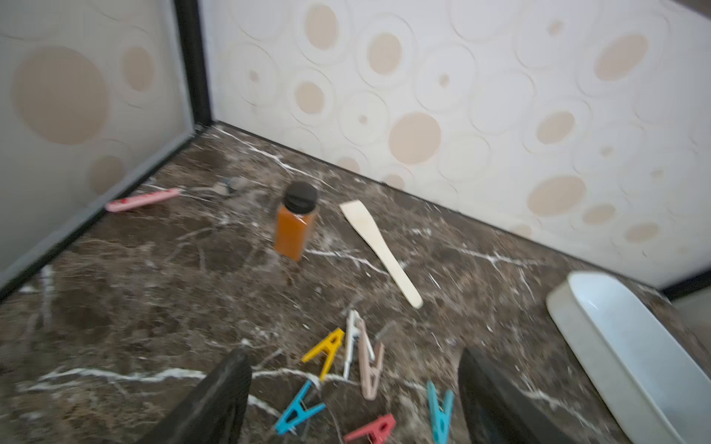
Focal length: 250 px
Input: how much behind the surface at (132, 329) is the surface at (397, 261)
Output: approx. 0.163 m
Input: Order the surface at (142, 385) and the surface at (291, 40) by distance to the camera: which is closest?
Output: the surface at (142, 385)
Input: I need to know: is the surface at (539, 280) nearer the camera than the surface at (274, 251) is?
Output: no
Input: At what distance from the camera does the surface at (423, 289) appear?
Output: approx. 0.400 m
